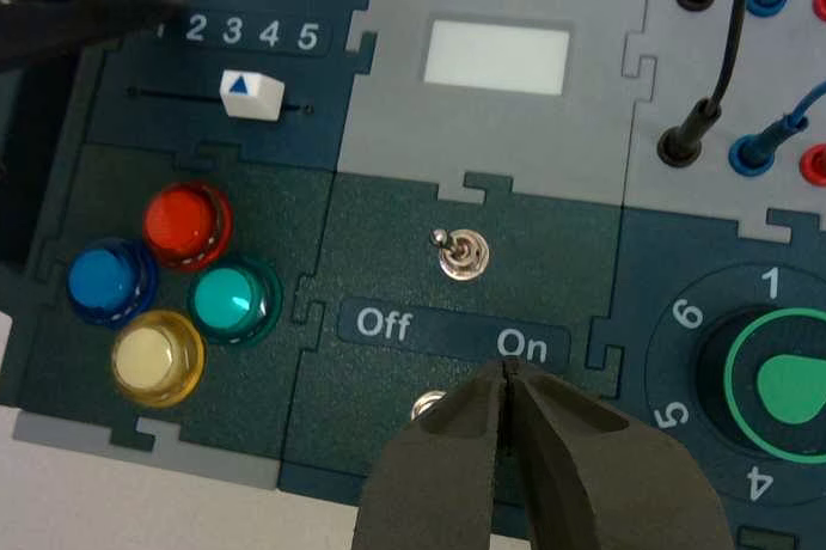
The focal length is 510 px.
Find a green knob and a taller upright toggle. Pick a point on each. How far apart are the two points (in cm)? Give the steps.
Green knob: pixel (807, 385), depth ≈ 13.6 cm
Taller upright toggle: pixel (460, 254), depth ≈ 17.0 cm
Difference in the image plane ≈ 10.1 cm
Depth difference = 17.0 − 13.6 = 3.4 cm
Total distance = √(difference in the image plane² + depth difference²) = √(10.1² + 3.4²) = 10.7 cm
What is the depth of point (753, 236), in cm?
16.3
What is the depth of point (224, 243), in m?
0.179
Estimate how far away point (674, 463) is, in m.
0.077
